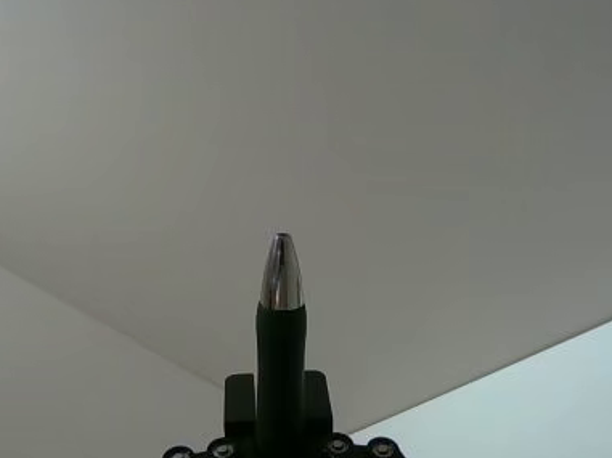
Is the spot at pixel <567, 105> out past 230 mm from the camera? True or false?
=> True
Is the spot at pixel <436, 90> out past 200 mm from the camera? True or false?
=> True
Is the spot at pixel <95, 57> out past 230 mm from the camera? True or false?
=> True
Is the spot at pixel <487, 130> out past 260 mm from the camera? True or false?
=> True
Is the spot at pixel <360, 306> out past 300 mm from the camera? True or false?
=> True
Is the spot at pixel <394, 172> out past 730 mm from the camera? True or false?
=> False
